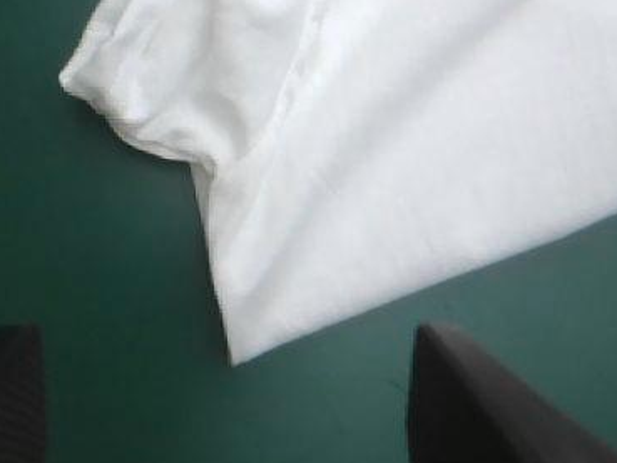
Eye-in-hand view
For the arm to point straight at the white T-shirt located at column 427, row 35, its up/down shift in the gripper's own frame is 0.4in up.
Taken left-right from the claw, the white T-shirt is located 2.8in right.
